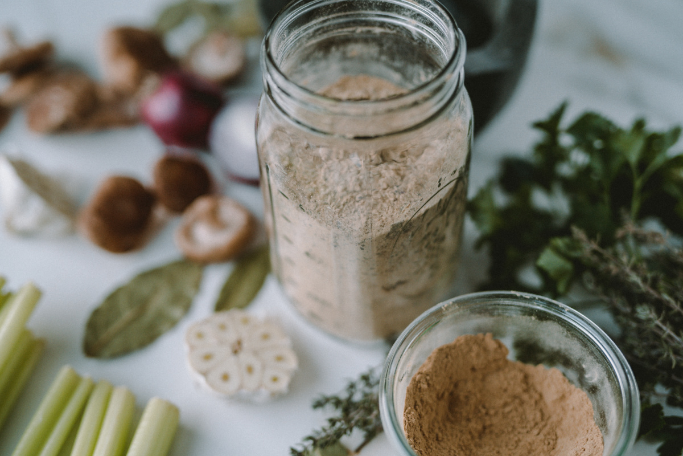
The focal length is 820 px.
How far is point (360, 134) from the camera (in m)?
0.334
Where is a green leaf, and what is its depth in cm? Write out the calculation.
Position in the image: (142, 309)
Edges: (85, 351), (202, 267)
Size in pixels = √((202 − 85)² + (351 − 267)²) = 144 px
Physical size ≈ 7.9 cm
Depth = focal length × physical size / size in pixels = 820 × 7.9 / 144 = 45.0 cm
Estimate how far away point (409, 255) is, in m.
0.376
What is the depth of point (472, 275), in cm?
45.6
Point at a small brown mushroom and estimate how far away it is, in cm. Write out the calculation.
Position in the image: (214, 229)
Edges: (175, 240), (255, 219)
Size in pixels = √((255 − 175)² + (240 − 219)²) = 83 px
Physical size ≈ 4.7 cm
Depth = focal length × physical size / size in pixels = 820 × 4.7 / 83 = 46.4 cm
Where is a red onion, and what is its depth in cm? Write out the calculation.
Position in the image: (182, 109)
Edges: (154, 130), (216, 86)
Size in pixels = √((216 − 154)² + (130 − 86)²) = 76 px
Physical size ≈ 4.6 cm
Depth = focal length × physical size / size in pixels = 820 × 4.6 / 76 = 49.6 cm
